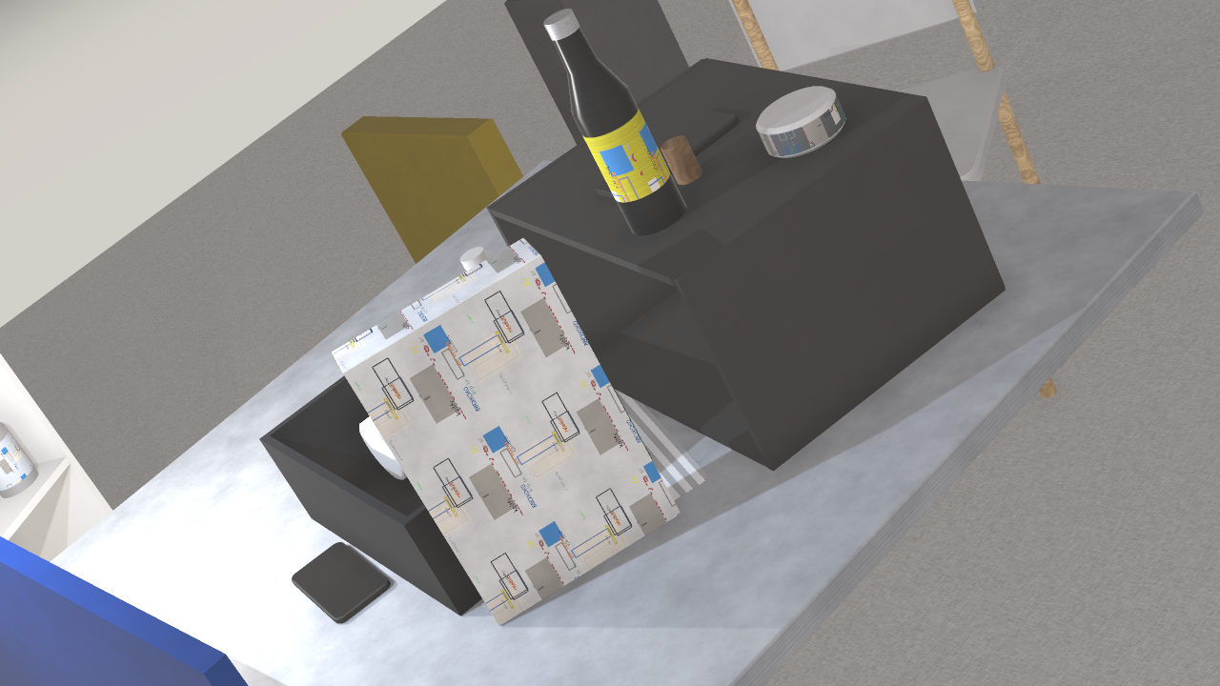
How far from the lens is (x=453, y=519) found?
1.761 metres

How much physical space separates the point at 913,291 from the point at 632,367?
0.384 meters

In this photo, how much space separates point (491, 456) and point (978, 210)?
668mm

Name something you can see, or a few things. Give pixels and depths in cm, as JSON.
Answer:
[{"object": "cylinder", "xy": [681, 160], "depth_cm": 188.7}, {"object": "phone", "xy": [340, 582], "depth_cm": 200.7}]

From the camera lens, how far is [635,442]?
5.888 feet

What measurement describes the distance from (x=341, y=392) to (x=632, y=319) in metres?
0.349

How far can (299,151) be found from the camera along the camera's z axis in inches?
252.27

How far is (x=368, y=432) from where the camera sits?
2115 mm

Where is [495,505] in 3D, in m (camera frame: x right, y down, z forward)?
(-0.109, 0.154, 1.769)

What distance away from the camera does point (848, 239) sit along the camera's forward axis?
5.934 feet

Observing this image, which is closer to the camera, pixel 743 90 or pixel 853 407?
pixel 853 407

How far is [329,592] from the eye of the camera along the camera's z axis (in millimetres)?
2001

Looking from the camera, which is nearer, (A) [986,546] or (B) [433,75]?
(A) [986,546]

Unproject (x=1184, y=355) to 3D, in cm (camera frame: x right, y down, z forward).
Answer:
(97.9, 2.2, 319.1)

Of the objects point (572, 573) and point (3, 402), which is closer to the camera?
point (572, 573)

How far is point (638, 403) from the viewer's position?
6.757 ft

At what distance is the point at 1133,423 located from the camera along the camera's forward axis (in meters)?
3.098

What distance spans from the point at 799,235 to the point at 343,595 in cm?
62.5
